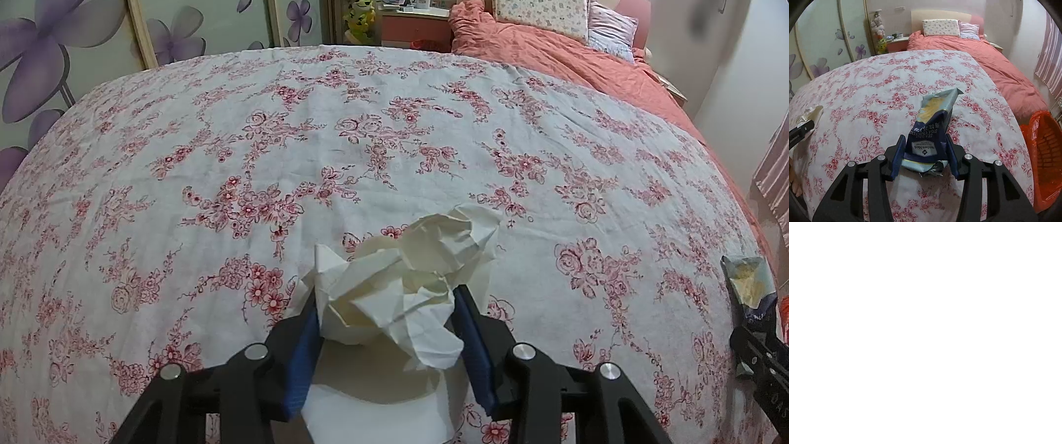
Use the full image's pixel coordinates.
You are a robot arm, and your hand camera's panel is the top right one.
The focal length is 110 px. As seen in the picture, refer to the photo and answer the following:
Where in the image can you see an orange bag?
(1041, 154)

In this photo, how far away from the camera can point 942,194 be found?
0.085 m

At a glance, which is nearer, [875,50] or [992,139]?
[992,139]

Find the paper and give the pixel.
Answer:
(809, 114)

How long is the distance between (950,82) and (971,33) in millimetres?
2083

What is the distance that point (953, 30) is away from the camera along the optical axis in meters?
1.428

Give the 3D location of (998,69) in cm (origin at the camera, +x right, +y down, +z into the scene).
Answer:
(72.2, -41.1, 79.2)

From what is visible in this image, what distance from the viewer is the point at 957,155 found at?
0.078 m

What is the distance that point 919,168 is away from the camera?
0.301ft

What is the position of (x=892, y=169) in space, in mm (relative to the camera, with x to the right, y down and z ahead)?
(-24, 42, 66)

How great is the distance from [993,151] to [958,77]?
0.531 ft

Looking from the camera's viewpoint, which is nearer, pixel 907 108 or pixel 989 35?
pixel 907 108

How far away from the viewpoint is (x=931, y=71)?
0.227 meters

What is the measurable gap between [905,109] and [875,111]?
5.1 centimetres

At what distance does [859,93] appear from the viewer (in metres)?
0.188

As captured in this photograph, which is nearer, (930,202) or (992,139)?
(930,202)

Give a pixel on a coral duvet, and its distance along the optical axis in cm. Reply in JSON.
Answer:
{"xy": [985, 56], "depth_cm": 98.8}

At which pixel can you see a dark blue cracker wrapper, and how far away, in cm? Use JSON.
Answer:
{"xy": [930, 130], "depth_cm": 10.4}

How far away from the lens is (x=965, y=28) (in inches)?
56.15

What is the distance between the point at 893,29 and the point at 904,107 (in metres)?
2.211

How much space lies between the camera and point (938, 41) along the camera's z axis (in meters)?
1.268
